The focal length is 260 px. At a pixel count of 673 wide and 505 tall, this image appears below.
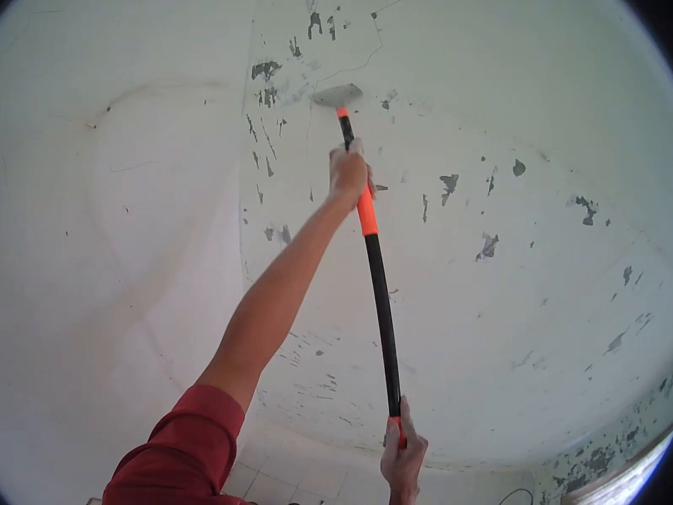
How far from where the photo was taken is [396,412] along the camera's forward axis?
346 mm

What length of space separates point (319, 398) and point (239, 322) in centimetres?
103.8

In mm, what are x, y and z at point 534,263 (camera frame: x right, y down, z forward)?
(497, 27, 506)

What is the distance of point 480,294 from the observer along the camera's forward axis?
0.594 meters

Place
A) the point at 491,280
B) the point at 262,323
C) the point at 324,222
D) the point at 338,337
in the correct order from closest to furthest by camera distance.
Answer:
the point at 262,323 < the point at 324,222 < the point at 491,280 < the point at 338,337

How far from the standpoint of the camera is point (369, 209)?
0.402m

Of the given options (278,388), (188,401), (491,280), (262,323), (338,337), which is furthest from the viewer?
(278,388)

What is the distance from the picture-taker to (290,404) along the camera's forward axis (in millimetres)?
1303

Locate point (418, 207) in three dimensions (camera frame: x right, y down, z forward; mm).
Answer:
(178, -96, 535)

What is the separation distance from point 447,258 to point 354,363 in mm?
532

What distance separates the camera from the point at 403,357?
782 millimetres

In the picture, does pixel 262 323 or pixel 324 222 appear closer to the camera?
pixel 262 323

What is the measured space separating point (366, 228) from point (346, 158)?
0.114 m

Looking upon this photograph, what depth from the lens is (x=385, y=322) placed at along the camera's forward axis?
14.85 inches

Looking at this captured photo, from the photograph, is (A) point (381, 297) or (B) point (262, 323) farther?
(A) point (381, 297)

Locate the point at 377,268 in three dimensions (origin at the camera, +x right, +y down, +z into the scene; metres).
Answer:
(0.063, 0.024, 0.395)

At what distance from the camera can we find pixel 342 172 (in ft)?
1.251

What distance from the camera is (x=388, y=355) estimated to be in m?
0.367

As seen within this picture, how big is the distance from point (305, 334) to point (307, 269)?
59.3 centimetres

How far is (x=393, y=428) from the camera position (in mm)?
327

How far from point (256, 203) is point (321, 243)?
0.356 meters

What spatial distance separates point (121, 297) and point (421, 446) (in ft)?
1.847

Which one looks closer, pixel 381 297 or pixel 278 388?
pixel 381 297
